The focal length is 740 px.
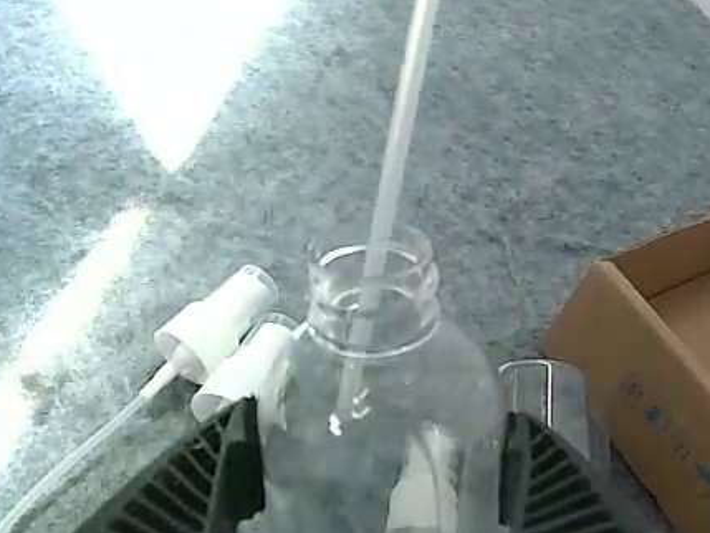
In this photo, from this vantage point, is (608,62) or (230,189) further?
(608,62)

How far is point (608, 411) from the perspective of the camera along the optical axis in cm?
25.1

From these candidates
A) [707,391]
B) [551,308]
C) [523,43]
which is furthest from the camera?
[523,43]

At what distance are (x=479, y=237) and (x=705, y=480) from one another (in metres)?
0.120

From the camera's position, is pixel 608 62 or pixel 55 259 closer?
pixel 55 259

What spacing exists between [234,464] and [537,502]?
0.045m

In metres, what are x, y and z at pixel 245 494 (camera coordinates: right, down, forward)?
(-0.017, 0.036, 0.118)

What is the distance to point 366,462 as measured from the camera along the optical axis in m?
0.125

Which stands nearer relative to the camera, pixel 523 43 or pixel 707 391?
pixel 707 391

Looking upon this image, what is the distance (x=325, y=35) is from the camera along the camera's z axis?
35.6cm

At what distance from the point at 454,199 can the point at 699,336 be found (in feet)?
0.355

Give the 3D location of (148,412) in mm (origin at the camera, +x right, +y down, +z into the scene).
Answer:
(-64, 45, 231)

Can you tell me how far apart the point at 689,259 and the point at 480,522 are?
0.190 metres

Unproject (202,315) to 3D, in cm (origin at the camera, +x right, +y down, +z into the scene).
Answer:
(-4.8, 1.5, 23.6)

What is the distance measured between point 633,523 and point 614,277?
0.149 m

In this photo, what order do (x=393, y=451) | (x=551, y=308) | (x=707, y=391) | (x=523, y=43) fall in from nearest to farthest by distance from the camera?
(x=393, y=451)
(x=707, y=391)
(x=551, y=308)
(x=523, y=43)

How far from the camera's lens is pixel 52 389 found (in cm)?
23.1

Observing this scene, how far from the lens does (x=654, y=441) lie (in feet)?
0.772

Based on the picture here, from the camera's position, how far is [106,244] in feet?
0.867

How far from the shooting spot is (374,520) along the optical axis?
0.128 m

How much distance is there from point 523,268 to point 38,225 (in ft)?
0.588

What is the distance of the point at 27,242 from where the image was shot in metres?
0.259

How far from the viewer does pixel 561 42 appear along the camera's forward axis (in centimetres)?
39.0
